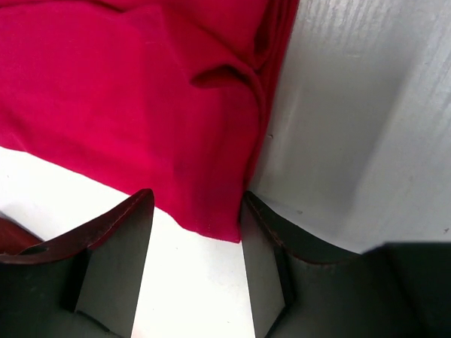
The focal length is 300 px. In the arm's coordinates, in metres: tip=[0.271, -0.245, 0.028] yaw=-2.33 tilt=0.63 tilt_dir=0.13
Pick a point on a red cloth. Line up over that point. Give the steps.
Red cloth: at (135, 82)
Spot straight below the gripper: (197, 194)
Offset right in the picture ≈ -0.039 m
Offset up in the picture ≈ 0.050 m
Picture right, in the arm's axes = (cos(yaw), sin(yaw)) = (cos(-2.33), sin(-2.33)) = (-0.688, -0.725)
Picture up, in the arm's axes = (-sin(yaw), cos(yaw)) = (0.725, -0.688)
Move = offset right × picture right + offset up × picture up = -0.039 × (-0.688, -0.725) + 0.050 × (0.725, -0.688) = (0.063, -0.006) m
New position = tip + move = (0.271, -0.245) + (0.063, -0.006) = (0.334, -0.251) m
Distance to move = √(0.063² + (-0.006)²) = 0.063 m
Lined up before the move (within 0.02 m)? 0.063 ≥ 0.02, so no
